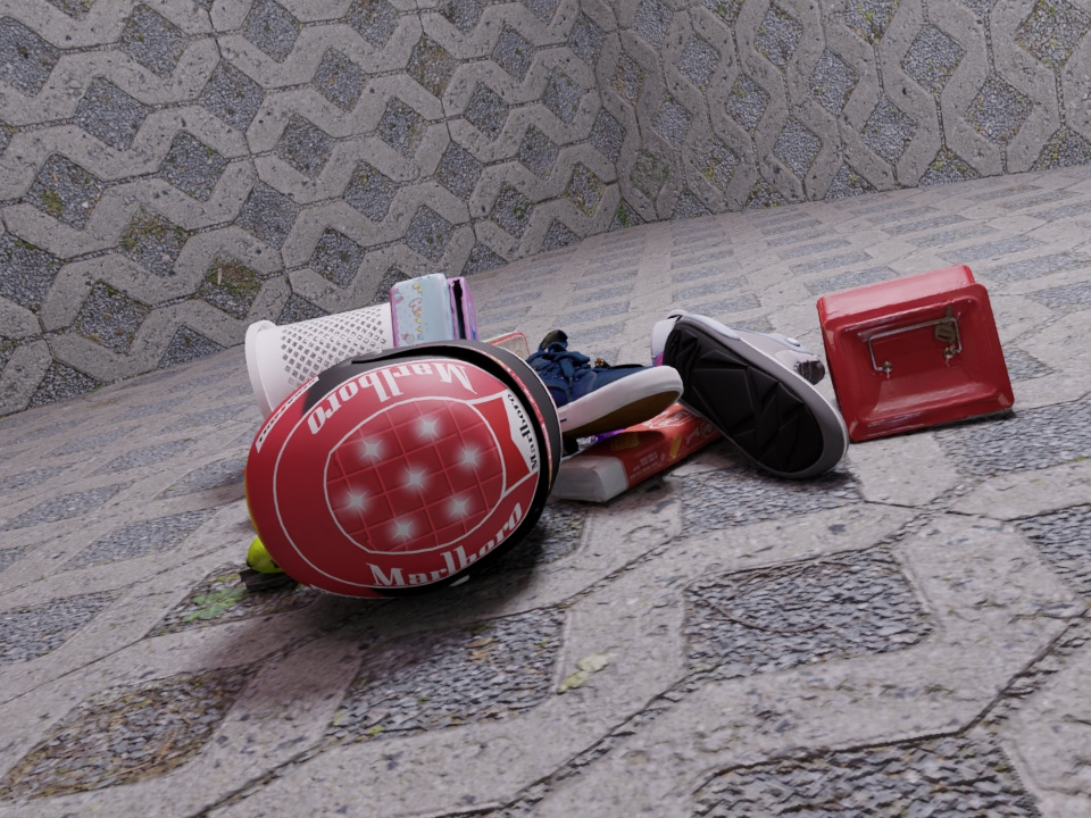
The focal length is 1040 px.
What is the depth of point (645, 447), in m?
1.018
